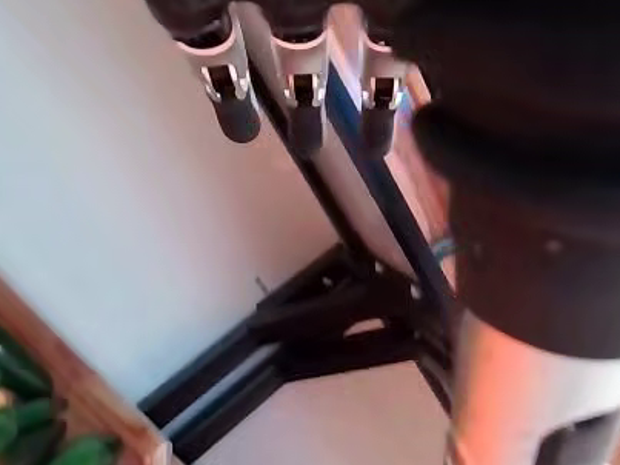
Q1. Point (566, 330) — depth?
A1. 5.8 cm.

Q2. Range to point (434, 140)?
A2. 6.1 cm.

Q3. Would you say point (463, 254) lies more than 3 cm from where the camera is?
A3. Yes.

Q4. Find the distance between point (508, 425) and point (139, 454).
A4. 61.2 cm.

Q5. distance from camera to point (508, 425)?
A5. 6.8 cm.

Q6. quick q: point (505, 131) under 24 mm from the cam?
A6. No.

